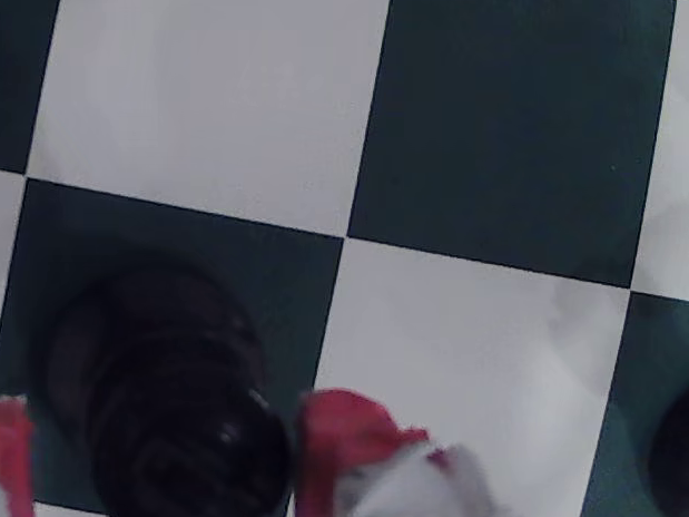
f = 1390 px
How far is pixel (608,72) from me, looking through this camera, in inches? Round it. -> Approximately 6 inches.
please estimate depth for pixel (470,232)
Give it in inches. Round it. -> Around 6 inches.
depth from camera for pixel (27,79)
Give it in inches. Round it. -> I'd estimate 6 inches.
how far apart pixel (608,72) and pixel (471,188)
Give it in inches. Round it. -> Roughly 1 inch in a straight line.
